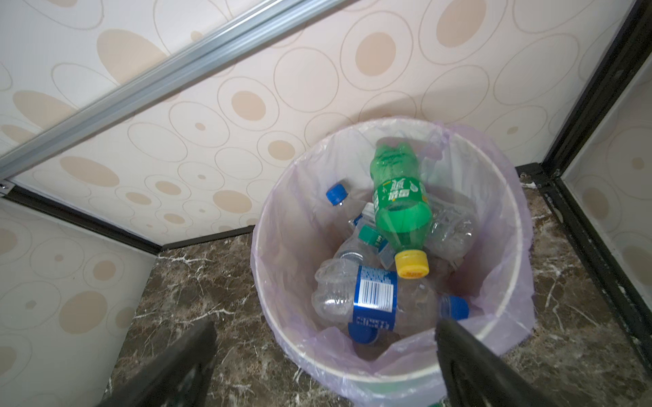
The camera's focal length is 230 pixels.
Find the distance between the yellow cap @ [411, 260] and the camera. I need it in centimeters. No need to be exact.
22 centimeters.
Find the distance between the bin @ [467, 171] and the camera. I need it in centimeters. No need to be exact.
25 centimeters.
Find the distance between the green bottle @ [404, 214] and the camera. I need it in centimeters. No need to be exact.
24 centimeters.
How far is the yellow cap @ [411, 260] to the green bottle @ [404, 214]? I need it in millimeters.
45 millimeters.
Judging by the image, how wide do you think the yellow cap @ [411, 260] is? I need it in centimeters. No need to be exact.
3 centimeters.
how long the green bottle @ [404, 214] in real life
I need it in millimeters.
148 millimeters.
